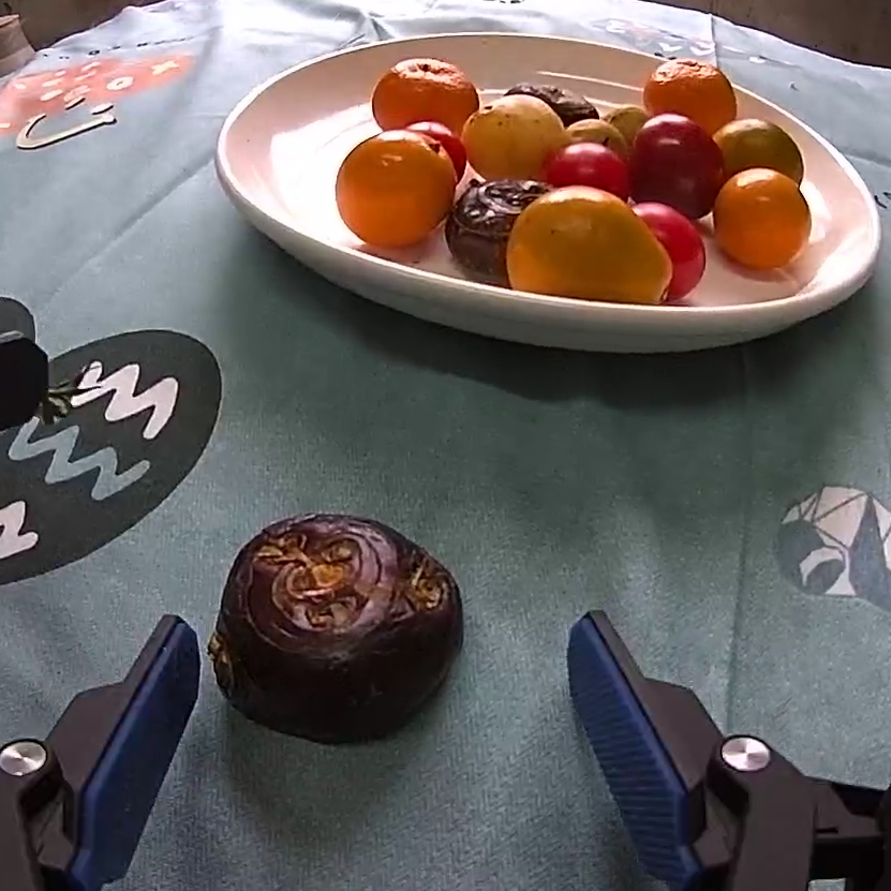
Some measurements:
To tow the white plate located at (286, 139) further from the centre of the photo, which side of it should the rope be tied to, left or right?
1) right 2) left
2)
Would moving the small red tomato located at (667, 222) rightward in the camera view bring it horizontally closer to the dark passion fruit located at (340, 619)?
1) no 2) yes
1)
Which of the dark passion fruit located at (340, 619) or the small red tomato located at (667, 222) would a right-to-left scan of the image pass over second?
1) the dark passion fruit 2) the small red tomato
1)
With the gripper at the image centre, which of its sides is less likely to bump the white plate located at (286, 139), left or right?
1) left 2) right
2)
